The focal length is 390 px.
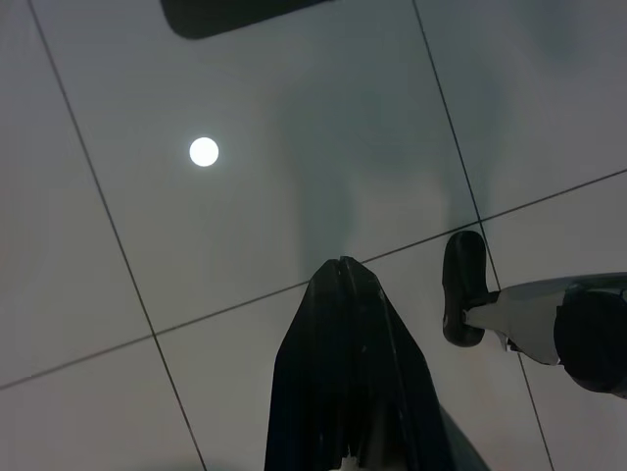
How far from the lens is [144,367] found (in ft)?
2.08

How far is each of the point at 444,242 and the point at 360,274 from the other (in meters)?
0.61

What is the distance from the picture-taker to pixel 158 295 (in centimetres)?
63.2

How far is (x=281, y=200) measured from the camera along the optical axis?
63.2 cm

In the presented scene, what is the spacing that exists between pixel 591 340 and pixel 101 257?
2.136 feet

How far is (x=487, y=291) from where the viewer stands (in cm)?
62.4

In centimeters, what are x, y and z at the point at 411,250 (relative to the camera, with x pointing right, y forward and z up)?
(16.1, 65.7, -2.3)

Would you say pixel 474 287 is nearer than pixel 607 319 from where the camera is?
No

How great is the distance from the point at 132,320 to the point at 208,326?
0.12 metres

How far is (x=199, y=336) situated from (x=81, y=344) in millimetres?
193

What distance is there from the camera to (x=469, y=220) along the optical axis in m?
0.67

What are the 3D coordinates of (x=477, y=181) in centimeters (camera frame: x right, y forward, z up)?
(27.5, 66.4, 9.5)

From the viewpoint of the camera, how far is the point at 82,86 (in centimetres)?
60.8

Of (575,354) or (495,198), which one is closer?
(575,354)

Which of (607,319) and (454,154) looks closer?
(607,319)

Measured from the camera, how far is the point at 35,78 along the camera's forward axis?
0.60 m

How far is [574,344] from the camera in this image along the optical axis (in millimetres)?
350

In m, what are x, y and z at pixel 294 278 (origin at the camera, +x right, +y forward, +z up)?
(-0.034, 0.643, -0.068)

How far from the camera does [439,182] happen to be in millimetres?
655

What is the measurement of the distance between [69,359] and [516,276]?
76.8 cm

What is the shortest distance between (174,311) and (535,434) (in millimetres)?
675
